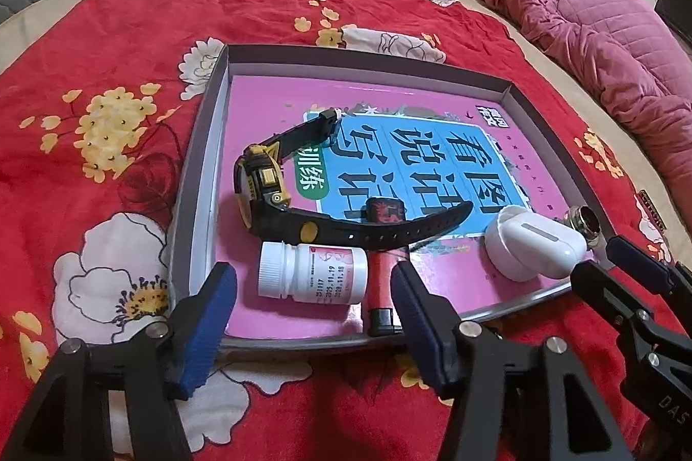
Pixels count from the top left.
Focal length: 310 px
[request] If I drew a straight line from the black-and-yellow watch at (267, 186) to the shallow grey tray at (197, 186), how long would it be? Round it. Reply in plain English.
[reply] The segment joining the black-and-yellow watch and the shallow grey tray has a length of 5 centimetres.
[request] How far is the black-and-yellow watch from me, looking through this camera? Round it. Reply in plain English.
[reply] The distance from the camera to the black-and-yellow watch comes out to 13 centimetres.
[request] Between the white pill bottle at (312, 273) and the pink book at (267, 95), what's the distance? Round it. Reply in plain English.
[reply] Measured in 3D, the distance from the white pill bottle to the pink book is 16 centimetres.
